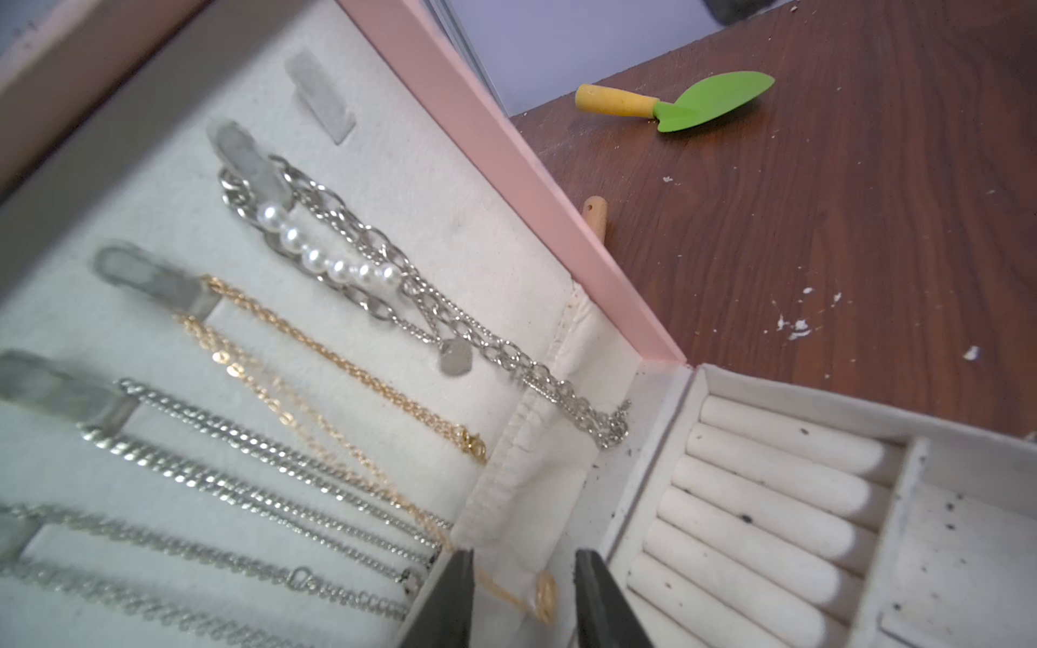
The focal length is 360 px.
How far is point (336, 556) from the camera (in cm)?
12.9
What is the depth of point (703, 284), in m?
0.251
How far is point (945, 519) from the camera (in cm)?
13.8
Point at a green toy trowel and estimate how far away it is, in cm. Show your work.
Position in the image: (718, 93)
Opposite edges: (589, 111), (754, 97)
Apparent size = √((754 − 589)² + (111 − 97)²) = 166 px
Physical size ≈ 16.7 cm
Distance from the camera = focal length × physical size ÷ apparent size = 360 × 16.7 ÷ 166 = 36.2 cm
